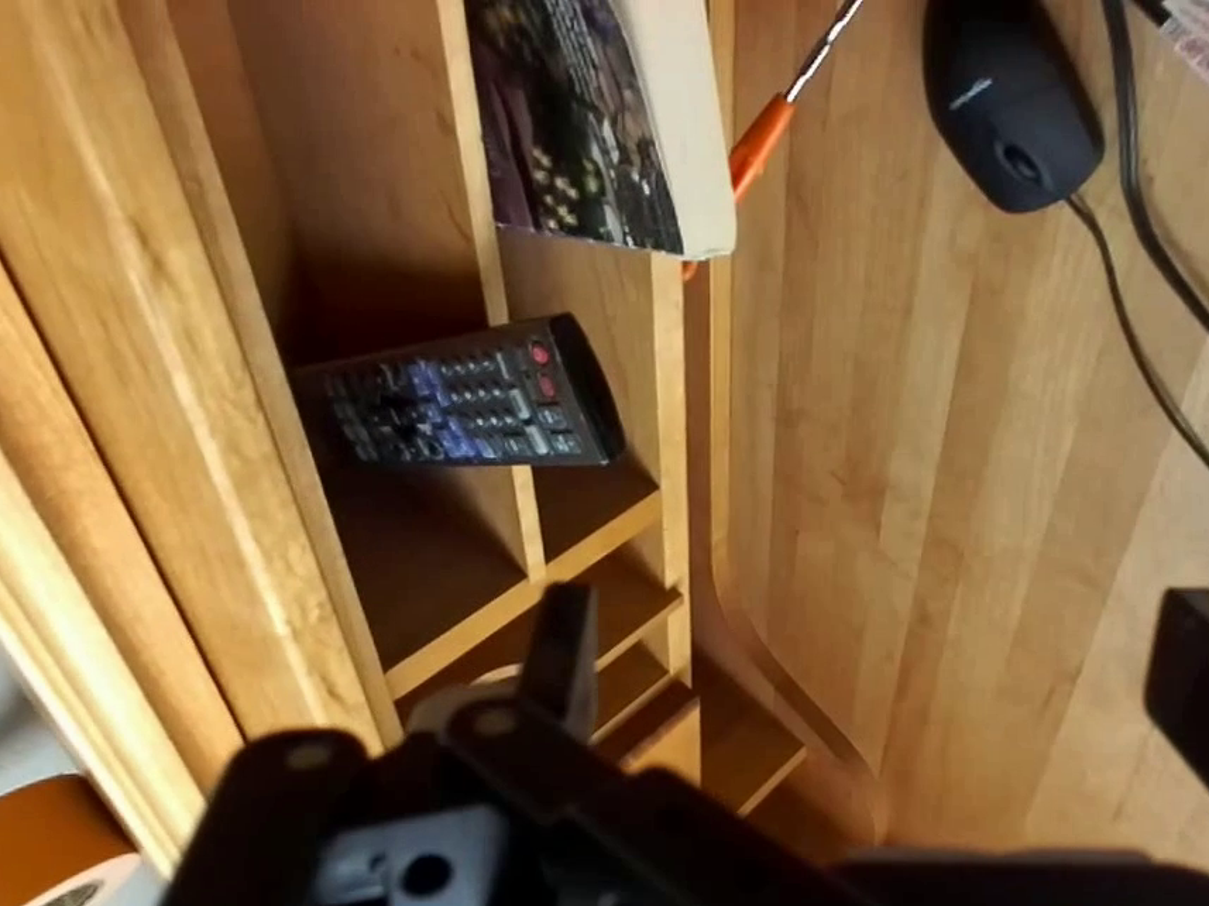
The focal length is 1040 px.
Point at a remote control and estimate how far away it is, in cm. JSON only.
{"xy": [487, 397], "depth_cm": 36.3}
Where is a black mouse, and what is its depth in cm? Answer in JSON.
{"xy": [1007, 96], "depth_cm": 42.5}
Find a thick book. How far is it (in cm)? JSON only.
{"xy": [605, 153], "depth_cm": 36.5}
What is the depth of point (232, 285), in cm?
23.8
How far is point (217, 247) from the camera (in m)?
0.230
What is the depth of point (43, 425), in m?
0.246
